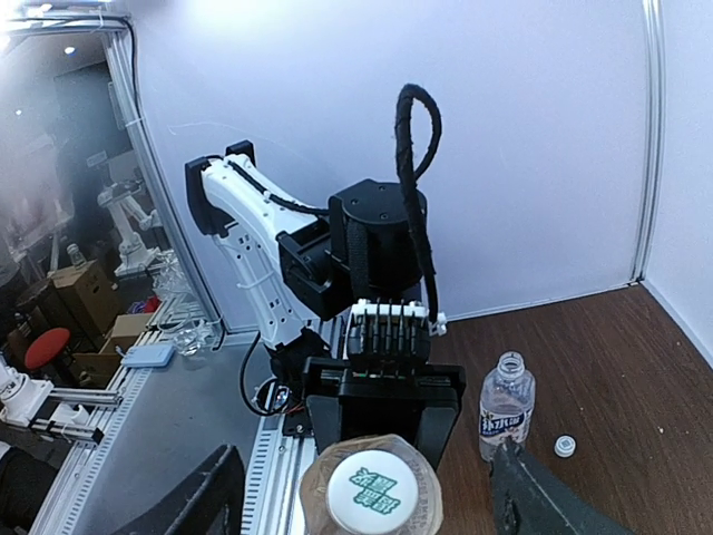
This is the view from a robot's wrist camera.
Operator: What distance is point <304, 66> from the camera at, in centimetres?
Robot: 56.4
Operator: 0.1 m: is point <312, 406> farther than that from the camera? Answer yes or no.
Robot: Yes.
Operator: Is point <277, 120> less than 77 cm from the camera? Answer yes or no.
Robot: Yes.
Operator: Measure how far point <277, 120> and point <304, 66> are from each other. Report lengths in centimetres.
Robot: 10.6
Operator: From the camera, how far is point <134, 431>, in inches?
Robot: 24.4
